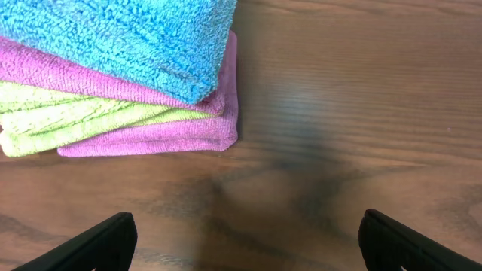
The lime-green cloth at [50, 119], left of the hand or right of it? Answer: left
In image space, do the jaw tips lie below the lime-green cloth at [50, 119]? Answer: yes
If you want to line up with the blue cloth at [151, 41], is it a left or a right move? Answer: left
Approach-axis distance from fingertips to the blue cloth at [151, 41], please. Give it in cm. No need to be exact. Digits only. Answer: 4
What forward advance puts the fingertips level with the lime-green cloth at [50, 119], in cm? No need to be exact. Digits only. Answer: 8
